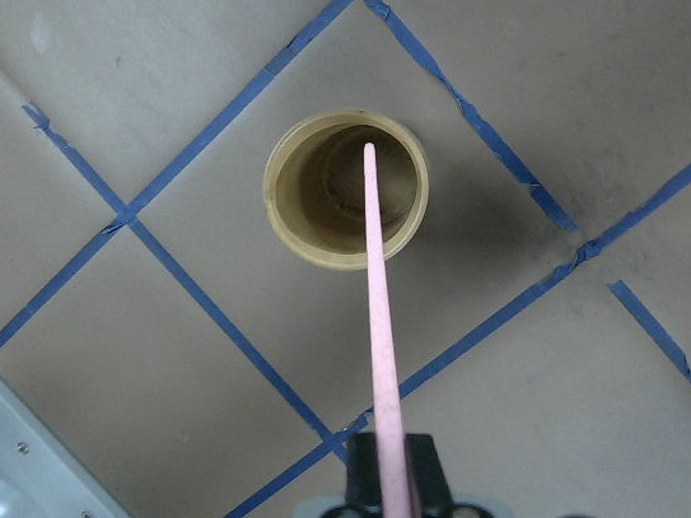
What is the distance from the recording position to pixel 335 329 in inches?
17.51

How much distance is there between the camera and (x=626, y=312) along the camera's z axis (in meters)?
0.41

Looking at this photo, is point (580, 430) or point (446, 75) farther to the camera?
point (580, 430)

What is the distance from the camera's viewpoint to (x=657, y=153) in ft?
1.25

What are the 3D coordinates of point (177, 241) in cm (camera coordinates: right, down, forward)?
(-12.8, -1.4, 45.1)

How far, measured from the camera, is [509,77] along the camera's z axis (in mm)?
386

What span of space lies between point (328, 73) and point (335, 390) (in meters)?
0.23

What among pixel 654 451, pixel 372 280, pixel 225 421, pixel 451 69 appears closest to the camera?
pixel 372 280

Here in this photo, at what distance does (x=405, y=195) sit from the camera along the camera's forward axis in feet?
1.32

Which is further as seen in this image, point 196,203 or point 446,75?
point 196,203

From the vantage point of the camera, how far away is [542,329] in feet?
1.37

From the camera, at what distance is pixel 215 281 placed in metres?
0.45

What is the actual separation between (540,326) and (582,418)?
7.6 cm

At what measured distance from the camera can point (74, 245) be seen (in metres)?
0.47

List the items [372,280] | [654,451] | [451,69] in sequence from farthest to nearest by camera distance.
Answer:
[654,451]
[451,69]
[372,280]

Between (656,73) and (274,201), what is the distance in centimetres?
26.0

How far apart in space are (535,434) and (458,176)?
7.89 inches

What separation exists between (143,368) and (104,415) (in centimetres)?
5.9

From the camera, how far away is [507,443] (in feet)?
1.45

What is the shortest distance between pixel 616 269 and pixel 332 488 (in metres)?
0.27

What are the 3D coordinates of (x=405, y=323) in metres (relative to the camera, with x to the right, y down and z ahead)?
(0.044, 0.048, 0.435)

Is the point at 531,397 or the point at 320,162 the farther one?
the point at 531,397

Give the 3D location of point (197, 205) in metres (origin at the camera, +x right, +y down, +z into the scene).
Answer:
(-0.111, -0.040, 0.442)
